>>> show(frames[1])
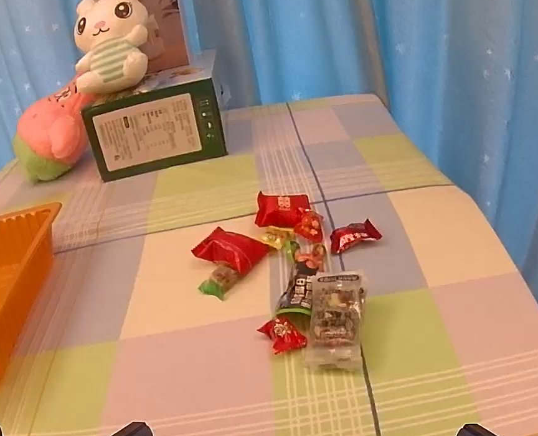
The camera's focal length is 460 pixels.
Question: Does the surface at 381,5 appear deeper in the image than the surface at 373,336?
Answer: yes

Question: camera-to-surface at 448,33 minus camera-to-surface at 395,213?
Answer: by 337 millimeters

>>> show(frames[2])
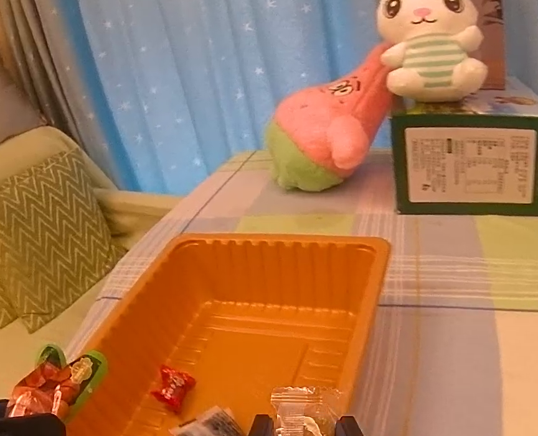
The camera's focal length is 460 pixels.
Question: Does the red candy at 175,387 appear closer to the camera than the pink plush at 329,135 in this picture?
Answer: yes

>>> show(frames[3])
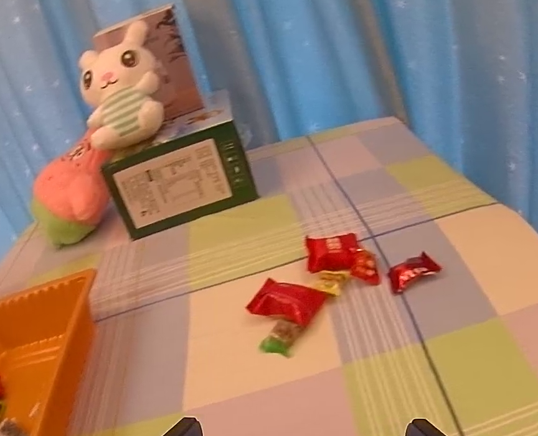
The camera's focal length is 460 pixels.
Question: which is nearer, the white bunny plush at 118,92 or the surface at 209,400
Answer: It looks like the surface at 209,400 is nearer.

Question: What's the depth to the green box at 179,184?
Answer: 674 millimeters, roughly.

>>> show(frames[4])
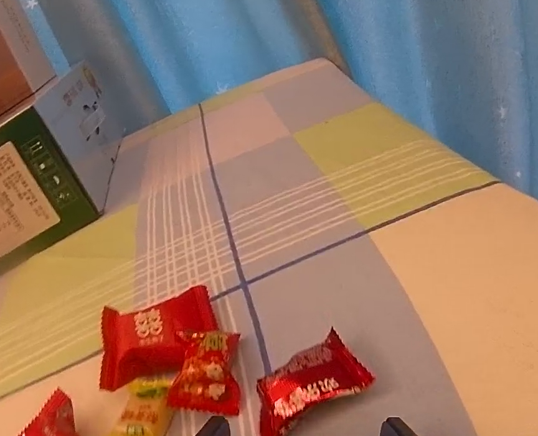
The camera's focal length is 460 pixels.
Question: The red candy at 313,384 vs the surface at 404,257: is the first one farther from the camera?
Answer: no

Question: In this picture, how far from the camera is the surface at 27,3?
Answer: Roughly 556 millimeters.

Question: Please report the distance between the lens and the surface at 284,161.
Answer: 378 millimeters from the camera.

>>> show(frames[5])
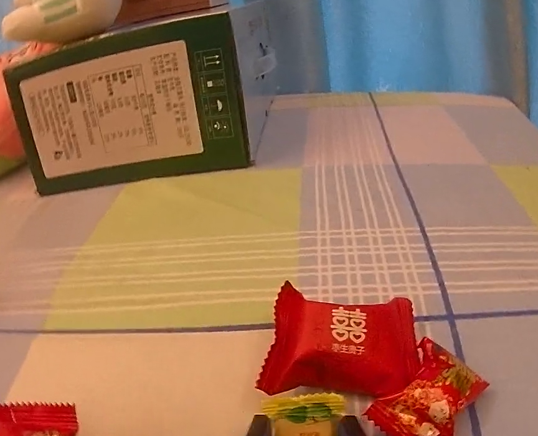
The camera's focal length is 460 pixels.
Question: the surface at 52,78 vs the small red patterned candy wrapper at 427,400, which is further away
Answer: Farther: the surface at 52,78

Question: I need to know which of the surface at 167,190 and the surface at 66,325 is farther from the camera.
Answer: Farther: the surface at 167,190

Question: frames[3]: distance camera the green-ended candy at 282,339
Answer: I'd say 417 millimeters.

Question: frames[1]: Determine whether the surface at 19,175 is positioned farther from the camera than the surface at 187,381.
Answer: yes

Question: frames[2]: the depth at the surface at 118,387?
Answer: Close to 350 millimeters.

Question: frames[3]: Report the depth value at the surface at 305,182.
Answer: Depth: 708 millimeters.

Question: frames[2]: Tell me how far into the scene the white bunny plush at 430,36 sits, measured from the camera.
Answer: About 500 millimeters from the camera.

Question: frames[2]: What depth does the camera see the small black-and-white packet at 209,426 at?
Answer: Around 305 millimeters.

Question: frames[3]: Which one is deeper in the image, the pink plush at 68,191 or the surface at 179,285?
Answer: the pink plush at 68,191

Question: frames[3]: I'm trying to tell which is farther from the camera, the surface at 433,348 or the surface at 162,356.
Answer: The surface at 162,356 lies farther out.

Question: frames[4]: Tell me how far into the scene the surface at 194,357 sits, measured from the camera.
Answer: Depth: 209 millimeters.

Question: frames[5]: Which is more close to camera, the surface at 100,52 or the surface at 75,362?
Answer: Going with the surface at 75,362.

